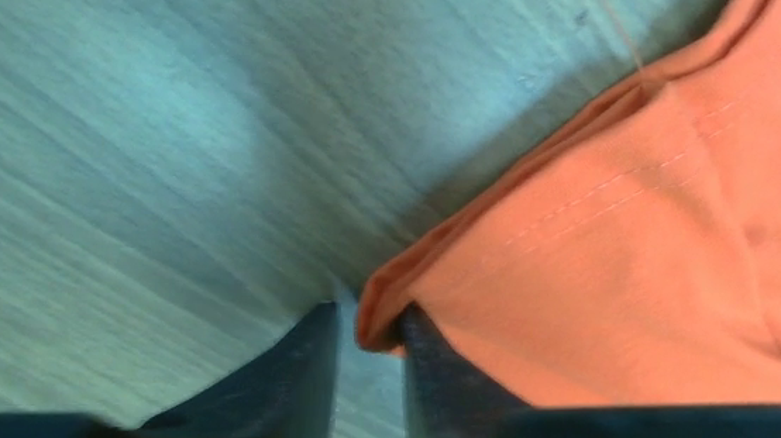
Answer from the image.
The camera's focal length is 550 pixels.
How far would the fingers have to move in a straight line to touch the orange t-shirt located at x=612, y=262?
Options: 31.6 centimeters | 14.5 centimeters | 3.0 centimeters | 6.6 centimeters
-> 6.6 centimeters
